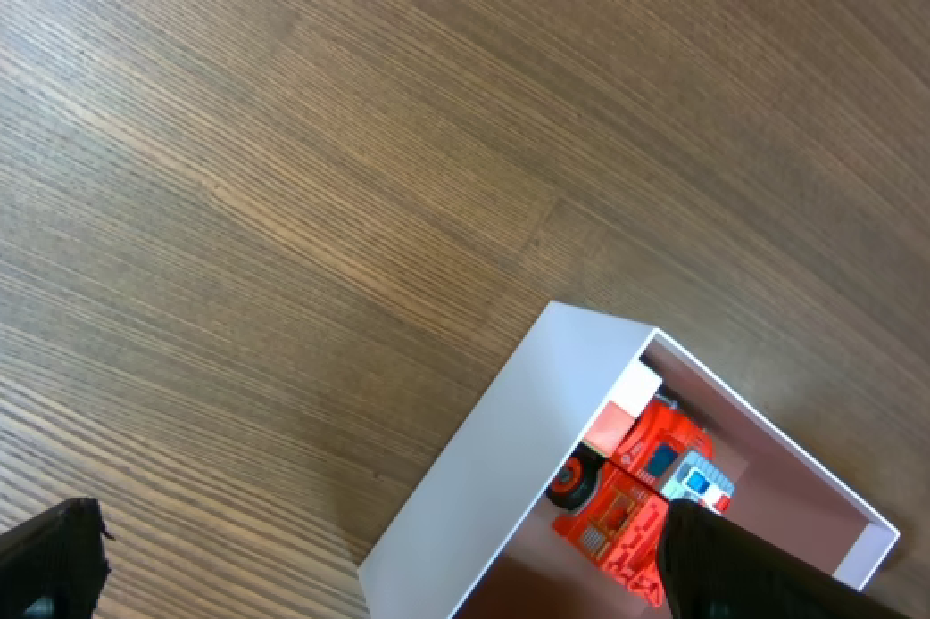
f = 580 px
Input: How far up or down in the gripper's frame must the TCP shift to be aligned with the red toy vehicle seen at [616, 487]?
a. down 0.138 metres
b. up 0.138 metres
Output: a.
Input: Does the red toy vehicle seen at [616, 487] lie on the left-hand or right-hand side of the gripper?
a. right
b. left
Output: a.
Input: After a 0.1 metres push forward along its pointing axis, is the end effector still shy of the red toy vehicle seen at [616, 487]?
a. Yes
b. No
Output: a.
